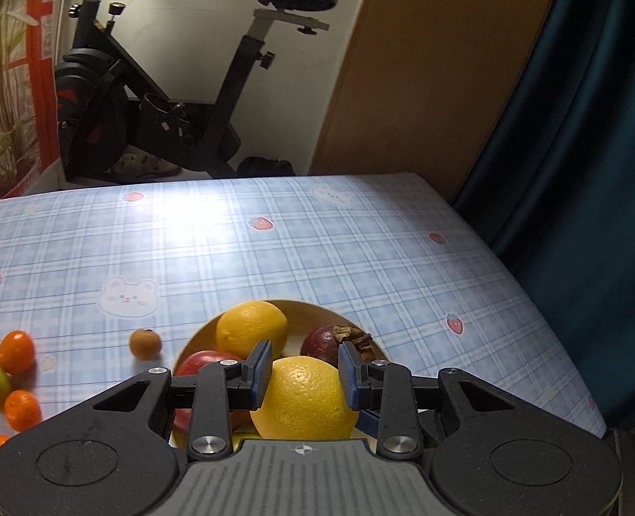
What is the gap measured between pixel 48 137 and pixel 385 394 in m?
1.18

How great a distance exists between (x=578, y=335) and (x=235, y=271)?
54.3cm

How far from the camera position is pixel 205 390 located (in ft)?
0.26

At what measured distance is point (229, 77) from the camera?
0.79m

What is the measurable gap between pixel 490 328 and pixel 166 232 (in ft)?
1.38

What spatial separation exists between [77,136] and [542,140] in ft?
4.42

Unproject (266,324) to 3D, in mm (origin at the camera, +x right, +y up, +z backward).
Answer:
(-38, -49, -235)

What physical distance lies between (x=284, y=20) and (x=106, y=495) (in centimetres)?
92.8

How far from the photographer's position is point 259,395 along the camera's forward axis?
0.338 ft

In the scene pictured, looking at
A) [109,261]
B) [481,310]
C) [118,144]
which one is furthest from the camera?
[118,144]

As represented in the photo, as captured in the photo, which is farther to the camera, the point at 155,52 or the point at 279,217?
the point at 155,52

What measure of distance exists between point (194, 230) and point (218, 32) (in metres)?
0.97

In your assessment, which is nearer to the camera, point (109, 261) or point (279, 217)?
point (109, 261)

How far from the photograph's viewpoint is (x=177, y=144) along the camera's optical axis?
93.3 centimetres

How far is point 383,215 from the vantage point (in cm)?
48.0

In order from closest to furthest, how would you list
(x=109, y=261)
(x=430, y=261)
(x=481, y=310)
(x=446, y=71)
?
1. (x=109, y=261)
2. (x=481, y=310)
3. (x=430, y=261)
4. (x=446, y=71)

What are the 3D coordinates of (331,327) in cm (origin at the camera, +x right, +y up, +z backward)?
(1.1, -5.5, -25.3)

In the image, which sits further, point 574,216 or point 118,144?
point 118,144

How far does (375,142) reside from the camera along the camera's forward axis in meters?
0.59

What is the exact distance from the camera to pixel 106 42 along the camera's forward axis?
67.4 centimetres

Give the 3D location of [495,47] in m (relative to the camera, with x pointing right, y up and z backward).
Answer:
(0.321, 0.379, -0.424)

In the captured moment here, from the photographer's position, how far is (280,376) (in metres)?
0.14

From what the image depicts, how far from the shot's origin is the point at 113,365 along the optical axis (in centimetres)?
22.6
